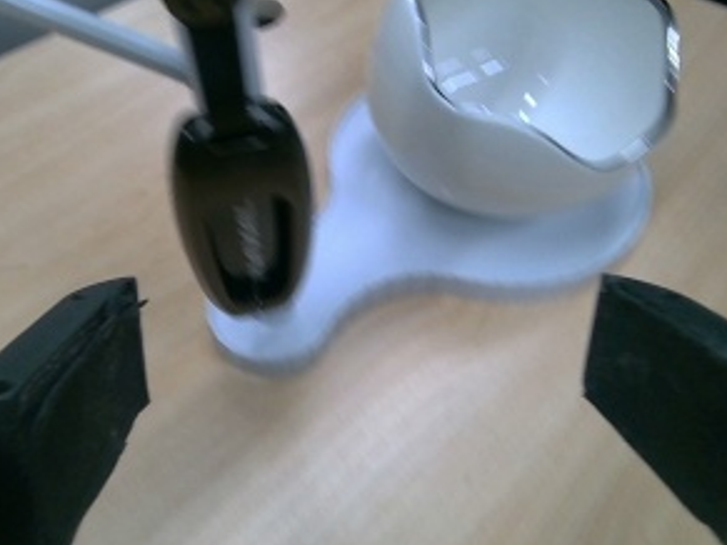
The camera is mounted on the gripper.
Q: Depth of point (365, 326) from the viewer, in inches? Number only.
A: 10.0
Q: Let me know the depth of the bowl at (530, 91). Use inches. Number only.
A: 11.7
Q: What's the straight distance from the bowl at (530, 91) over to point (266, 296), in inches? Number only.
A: 7.6
